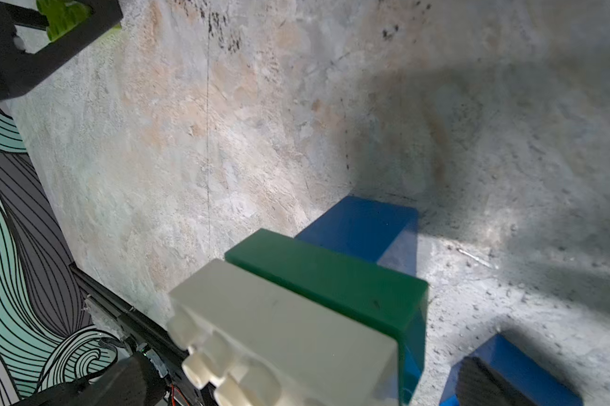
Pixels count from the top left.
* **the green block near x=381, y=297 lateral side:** Right.
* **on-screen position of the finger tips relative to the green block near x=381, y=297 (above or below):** Below.
